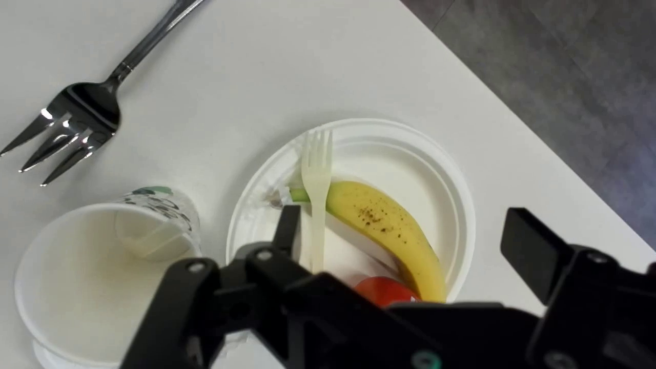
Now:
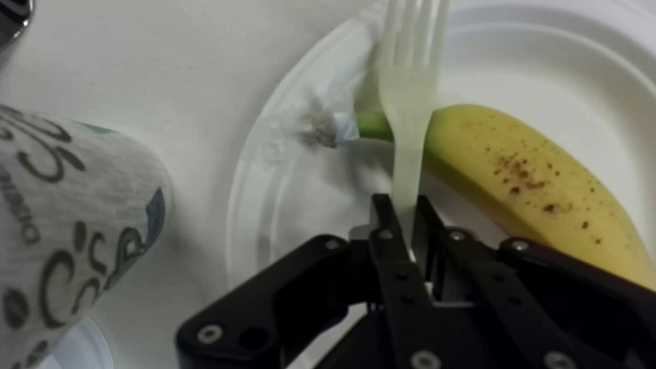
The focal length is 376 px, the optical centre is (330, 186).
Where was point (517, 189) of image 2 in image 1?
[369, 223]
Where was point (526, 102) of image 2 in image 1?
[375, 175]
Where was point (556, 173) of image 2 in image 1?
[385, 213]
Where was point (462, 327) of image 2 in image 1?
on the gripper
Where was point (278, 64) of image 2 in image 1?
[246, 163]
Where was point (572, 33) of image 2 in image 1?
[392, 147]
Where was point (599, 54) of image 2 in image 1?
[405, 155]
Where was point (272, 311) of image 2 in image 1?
on the gripper
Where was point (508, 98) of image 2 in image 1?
[366, 174]
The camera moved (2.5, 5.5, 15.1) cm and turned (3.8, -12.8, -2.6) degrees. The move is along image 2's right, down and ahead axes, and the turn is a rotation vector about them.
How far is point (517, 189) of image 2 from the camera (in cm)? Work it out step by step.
In image 1: (369, 223)
Lens distortion: small
With the camera's turn undone = (369, 223) rotated by (-3.8, 12.8, 2.6) degrees = (456, 255)
Disparity in y = 255 - 189 = 66 px
Pixels from centre = 255 - 186 = 69 px
Depth = (focal length * move down - pixels from centre * move ahead) / disparity = (376 * 5.5 - 69 * 15.1) / 66 = (2068 - 1041.9) / 66 = 1026.1 / 66 = 15.5 cm
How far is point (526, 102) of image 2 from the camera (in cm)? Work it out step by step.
In image 1: (375, 175)
Lens distortion: small
With the camera's turn undone = (375, 175) rotated by (-3.8, 12.8, 2.6) degrees = (464, 204)
Disparity in y = 204 - 102 = 102 px
Pixels from centre = 204 - 186 = 18 px
Depth = (focal length * move down - pixels from centre * move ahead) / disparity = (376 * 5.5 - 18 * 15.1) / 102 = (2068 - 271.8) / 102 = 1796.2 / 102 = 17.6 cm
